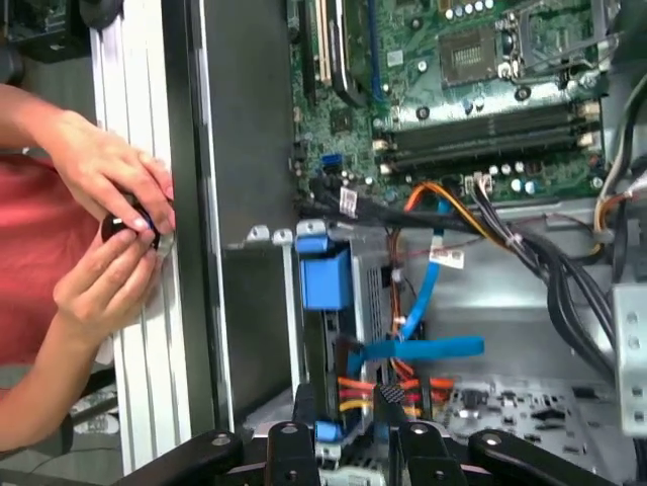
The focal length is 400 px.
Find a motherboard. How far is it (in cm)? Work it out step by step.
Position in the image: (455, 93)
Edges: (294, 103), (598, 103)
Size in the image = 598 - 294 = 304 px
Real size: about 24.3 cm
Distance from the camera = focal length * real size / size in the image = 400 * 24.3 / 304 = 32.0 cm
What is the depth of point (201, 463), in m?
0.096
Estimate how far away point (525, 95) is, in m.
0.301
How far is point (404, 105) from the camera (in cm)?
33.9
